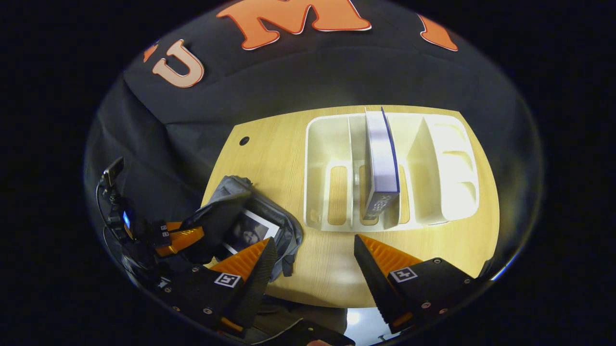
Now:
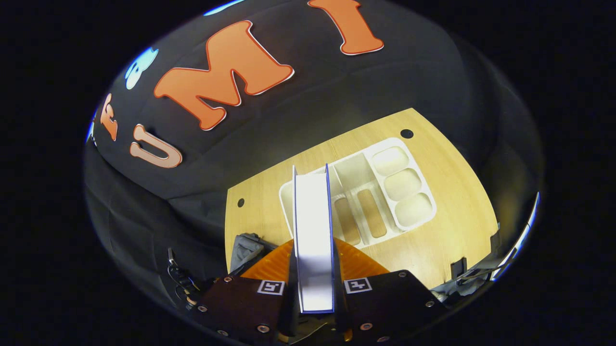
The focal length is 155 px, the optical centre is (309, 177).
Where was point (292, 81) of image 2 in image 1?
[364, 33]
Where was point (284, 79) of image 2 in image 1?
[358, 29]
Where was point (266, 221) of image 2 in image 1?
[267, 167]
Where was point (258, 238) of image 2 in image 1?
[249, 183]
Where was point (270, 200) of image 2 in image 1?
[279, 146]
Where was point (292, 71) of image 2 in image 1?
[369, 26]
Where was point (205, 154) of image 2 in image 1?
[230, 77]
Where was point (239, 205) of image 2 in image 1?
[241, 144]
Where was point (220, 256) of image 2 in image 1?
[195, 199]
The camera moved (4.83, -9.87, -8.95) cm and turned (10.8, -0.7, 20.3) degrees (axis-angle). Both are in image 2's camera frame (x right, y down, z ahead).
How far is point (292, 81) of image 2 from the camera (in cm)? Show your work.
In image 1: (364, 33)
Lens distortion: too large to triangulate
Depth ≈ 36.9 cm
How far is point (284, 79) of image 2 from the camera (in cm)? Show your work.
In image 1: (358, 29)
Lens distortion: too large to triangulate
Depth ≈ 35.6 cm
